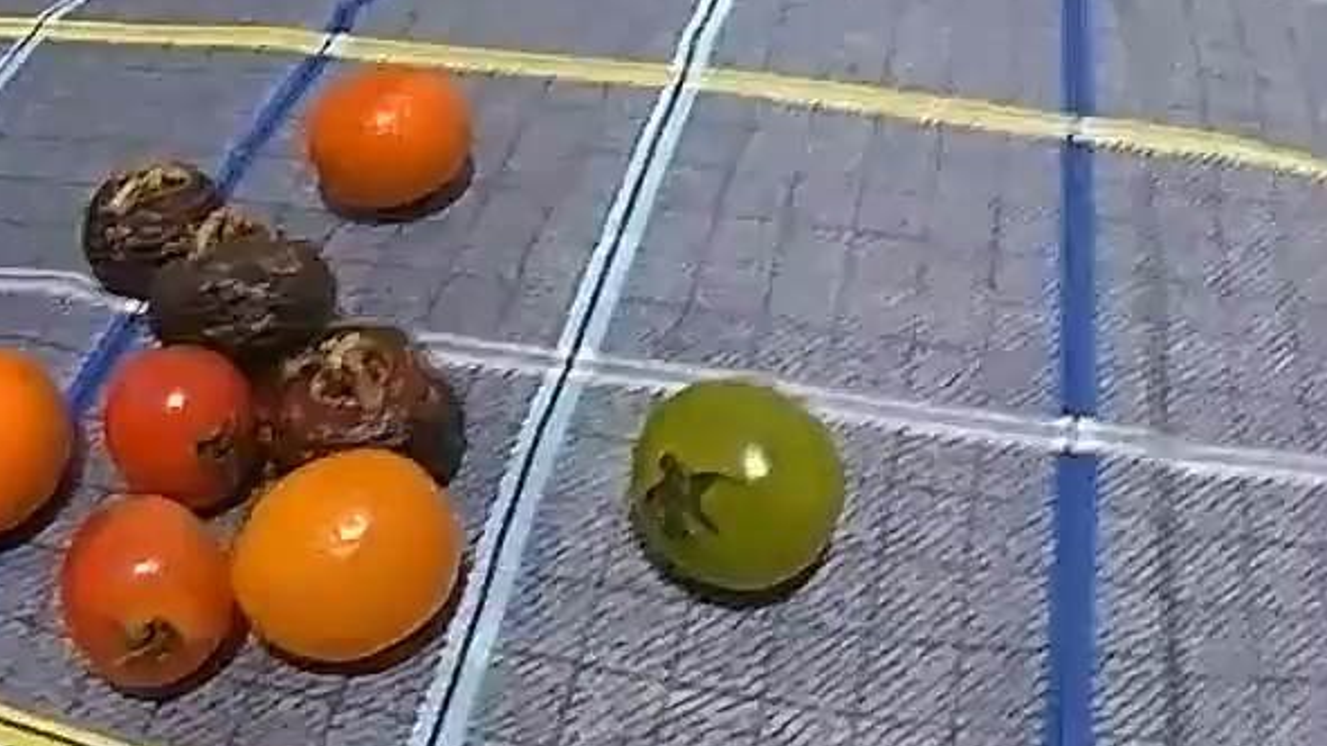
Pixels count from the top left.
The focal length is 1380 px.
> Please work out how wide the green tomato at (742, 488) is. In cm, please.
I'd estimate 3.6 centimeters.
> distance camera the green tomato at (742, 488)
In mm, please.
The green tomato at (742, 488) sits about 227 millimeters away.
